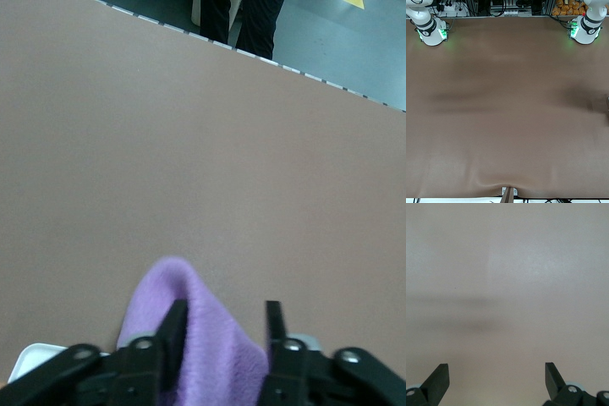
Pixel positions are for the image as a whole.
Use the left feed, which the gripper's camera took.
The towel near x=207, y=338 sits 15 mm from the gripper's fingertips.
